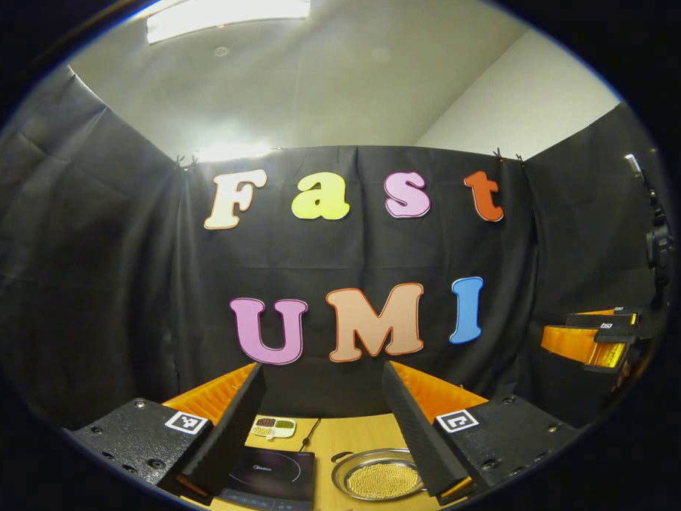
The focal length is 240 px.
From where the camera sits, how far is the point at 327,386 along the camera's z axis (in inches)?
30.08

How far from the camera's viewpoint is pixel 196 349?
76.4 centimetres

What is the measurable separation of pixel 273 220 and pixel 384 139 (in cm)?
202.1

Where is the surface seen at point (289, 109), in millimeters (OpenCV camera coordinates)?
(-433, -1498, 1722)

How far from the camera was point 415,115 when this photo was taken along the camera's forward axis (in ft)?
5.928

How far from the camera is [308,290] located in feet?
2.636

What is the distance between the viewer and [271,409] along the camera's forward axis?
0.743 meters

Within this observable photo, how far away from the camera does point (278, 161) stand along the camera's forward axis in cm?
101.2

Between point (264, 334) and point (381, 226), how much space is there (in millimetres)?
621

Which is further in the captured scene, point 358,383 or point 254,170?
point 254,170

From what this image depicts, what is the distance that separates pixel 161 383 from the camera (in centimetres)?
62.1

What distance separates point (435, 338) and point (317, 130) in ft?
7.510

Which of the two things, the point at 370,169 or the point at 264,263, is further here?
the point at 370,169

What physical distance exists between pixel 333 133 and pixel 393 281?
2.068 m

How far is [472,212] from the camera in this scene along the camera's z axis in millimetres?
840

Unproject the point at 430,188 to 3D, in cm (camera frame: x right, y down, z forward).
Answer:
(37.6, -31.3, 89.3)

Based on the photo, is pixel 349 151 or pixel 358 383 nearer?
pixel 358 383
